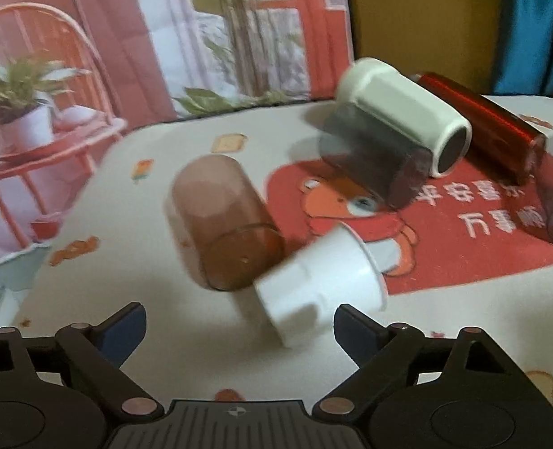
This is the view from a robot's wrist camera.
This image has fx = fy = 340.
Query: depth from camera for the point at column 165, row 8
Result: 48.2 centimetres
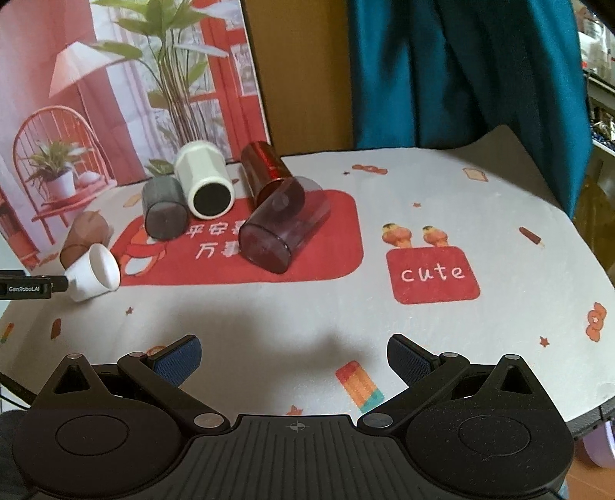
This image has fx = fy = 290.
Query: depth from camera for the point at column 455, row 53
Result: 29.3 centimetres
